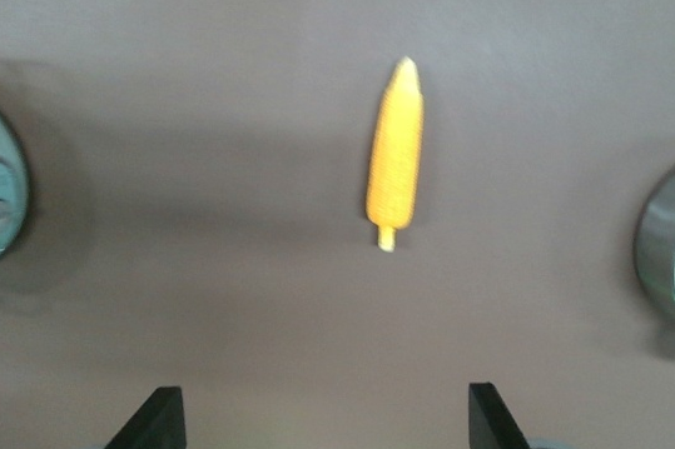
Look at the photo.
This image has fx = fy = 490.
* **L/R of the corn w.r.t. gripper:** right
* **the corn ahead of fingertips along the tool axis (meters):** 0.365
